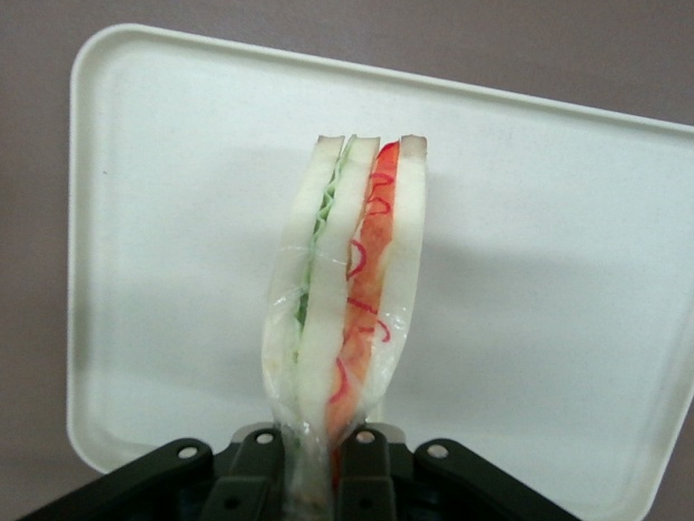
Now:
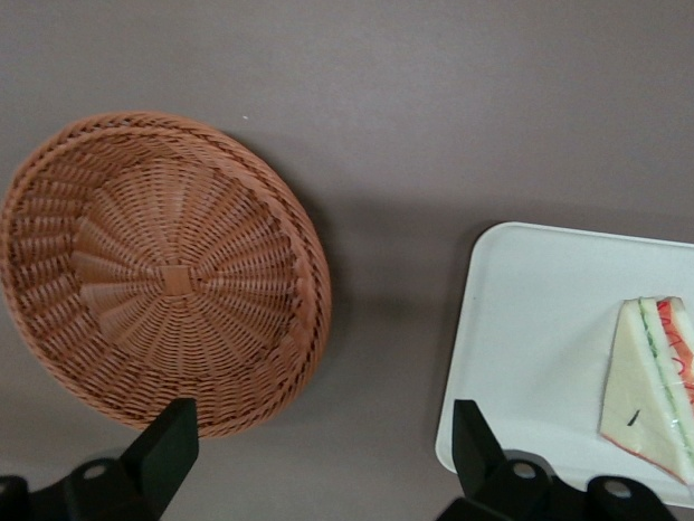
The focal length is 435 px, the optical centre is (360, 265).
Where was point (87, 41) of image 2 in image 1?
out of view
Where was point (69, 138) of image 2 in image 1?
out of view
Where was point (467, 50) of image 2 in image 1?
out of view
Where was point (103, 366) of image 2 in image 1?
out of view
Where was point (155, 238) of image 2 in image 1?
out of view
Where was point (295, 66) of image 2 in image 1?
out of view
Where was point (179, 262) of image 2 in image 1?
out of view
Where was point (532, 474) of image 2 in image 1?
on the gripper
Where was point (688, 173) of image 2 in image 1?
out of view
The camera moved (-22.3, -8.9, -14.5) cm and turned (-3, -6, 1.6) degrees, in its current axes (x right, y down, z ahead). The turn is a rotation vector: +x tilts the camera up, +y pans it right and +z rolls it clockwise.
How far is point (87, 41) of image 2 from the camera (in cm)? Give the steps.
Match in image 1: out of view, so can't triangulate
Estimated depth ≈ 36.5 cm
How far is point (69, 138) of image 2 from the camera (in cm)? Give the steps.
Match in image 1: out of view, so can't triangulate
Estimated depth ≈ 33.5 cm
